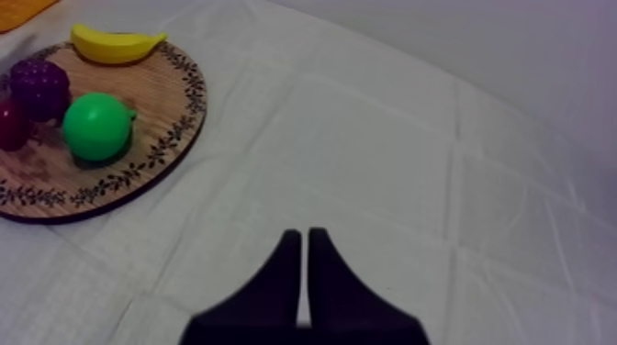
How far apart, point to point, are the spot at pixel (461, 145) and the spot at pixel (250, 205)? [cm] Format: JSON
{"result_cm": 29.6}
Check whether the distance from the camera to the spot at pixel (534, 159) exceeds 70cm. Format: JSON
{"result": false}
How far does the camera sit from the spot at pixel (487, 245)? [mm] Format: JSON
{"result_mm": 350}
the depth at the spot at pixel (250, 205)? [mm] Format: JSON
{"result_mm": 316}
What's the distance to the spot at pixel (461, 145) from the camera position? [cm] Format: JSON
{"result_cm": 45.4}
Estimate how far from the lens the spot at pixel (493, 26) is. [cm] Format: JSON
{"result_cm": 52.8}
